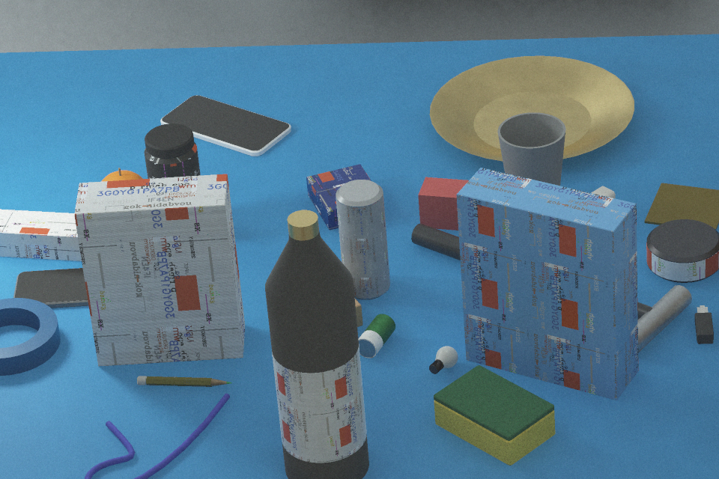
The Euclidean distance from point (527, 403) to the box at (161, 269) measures 0.4 m.
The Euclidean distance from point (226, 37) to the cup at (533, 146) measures 1.9 m.
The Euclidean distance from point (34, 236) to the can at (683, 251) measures 0.8 m.
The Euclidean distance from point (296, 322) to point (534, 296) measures 0.3 m.
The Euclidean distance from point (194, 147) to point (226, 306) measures 0.3 m.
